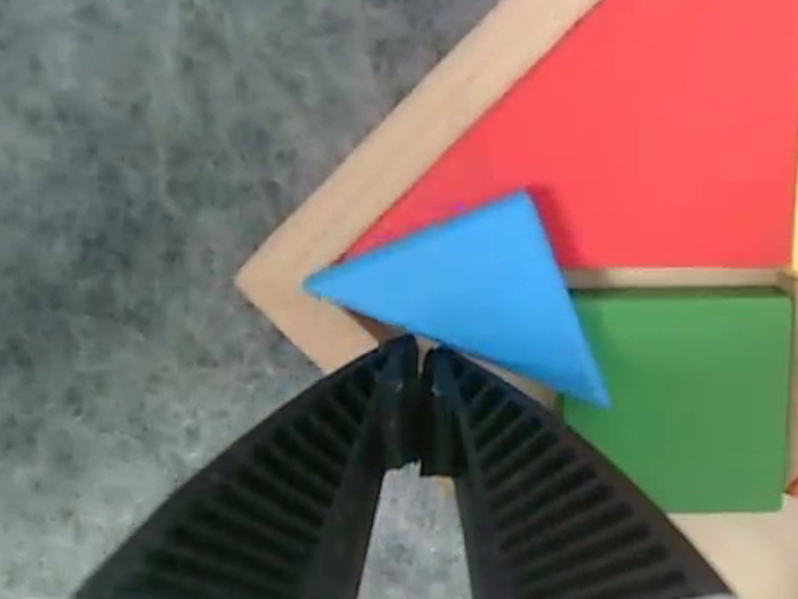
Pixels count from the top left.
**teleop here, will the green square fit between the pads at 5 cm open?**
yes

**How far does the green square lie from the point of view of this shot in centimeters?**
The estimated depth of the green square from the camera is 12.7 cm.

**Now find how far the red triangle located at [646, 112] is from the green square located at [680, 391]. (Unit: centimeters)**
The red triangle located at [646, 112] lies at a distance from the green square of about 4.4 cm.

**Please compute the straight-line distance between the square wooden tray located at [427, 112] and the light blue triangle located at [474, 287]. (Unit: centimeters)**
The square wooden tray and the light blue triangle located at [474, 287] are 2.8 cm apart.

